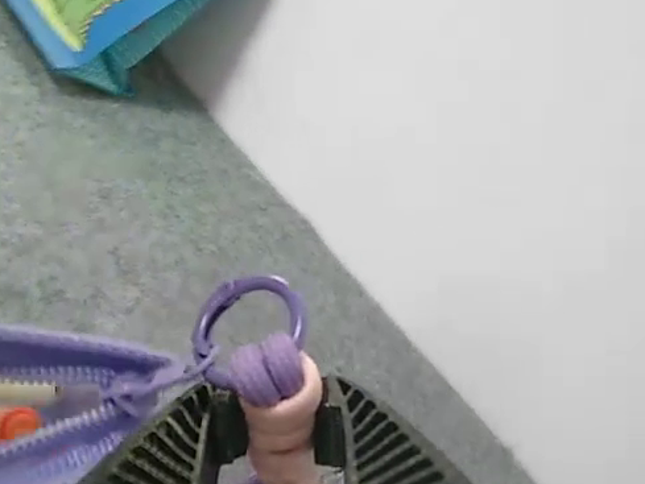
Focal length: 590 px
Camera distance of the spot at (249, 326)? A rough figure will do. Say it as you would aloud.

forty-three centimetres

Along the viewing direction, how far away is the spot at (52, 143)? A rough figure will do. Say it as you would aloud.

forty-six centimetres

The spot at (435, 182) from the spot at (249, 326), distance? A rough figure will do. Say it as you would aloud.

twenty centimetres

Please compare the spot at (435, 182) and the spot at (178, 334) and say which is nearer to the camera.

the spot at (178, 334)

i need the depth for the spot at (565, 307)
A rough figure will do. Say it as you would aloud.

forty-six centimetres

What's the straight distance from the spot at (178, 334) over to the spot at (49, 110)? A rough figure will do. Say it as you would aloud.

twenty-three centimetres

Find the distance between the spot at (180, 240) and the camera. A rough figure will do. Say it as you would aloud.

forty-six centimetres

